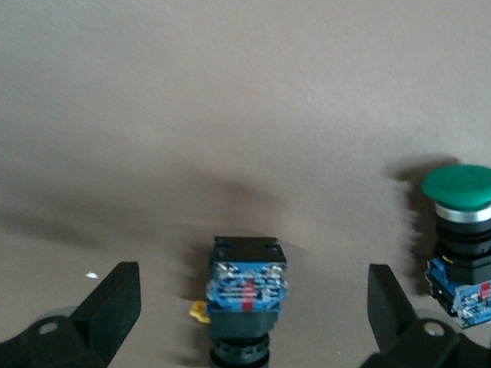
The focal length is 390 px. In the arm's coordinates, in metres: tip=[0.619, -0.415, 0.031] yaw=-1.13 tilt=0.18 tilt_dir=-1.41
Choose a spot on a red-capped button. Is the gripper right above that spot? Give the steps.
Red-capped button: at (244, 296)
Spot straight below the gripper: (252, 277)
Gap right in the picture ≈ -0.004 m
Gap up in the picture ≈ -0.009 m
Picture right, in the arm's axes = (cos(yaw), sin(yaw)) = (cos(-1.13), sin(-1.13)) = (0.427, -0.904)
Picture up, in the arm's axes = (-sin(yaw), cos(yaw)) = (0.904, 0.427)
Move = gap right * picture right + gap up * picture up = -0.004 * (0.427, -0.904) + (-0.009) * (0.904, 0.427) = (-0.010, 0.000) m
Goal = tip + move = (0.619, -0.415) + (-0.010, 0.000) = (0.609, -0.415) m
Distance to move = sqrt((-0.010)^2 + 0.000^2) = 0.010 m
Lined up (within 0.02 m)? 0.010 < 0.02, so yes
